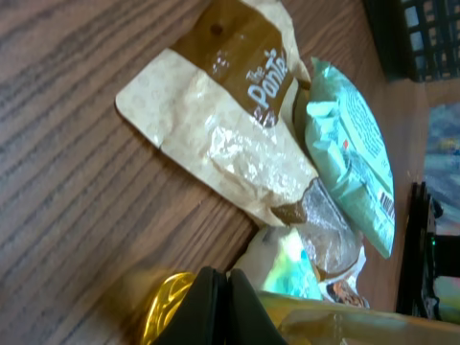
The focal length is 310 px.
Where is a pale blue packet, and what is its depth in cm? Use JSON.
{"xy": [345, 144], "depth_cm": 19.8}
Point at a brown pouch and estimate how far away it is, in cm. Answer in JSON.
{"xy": [206, 101], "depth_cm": 14.7}
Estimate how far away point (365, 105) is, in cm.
21.4
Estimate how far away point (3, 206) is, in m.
0.097
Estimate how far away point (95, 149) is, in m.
0.122
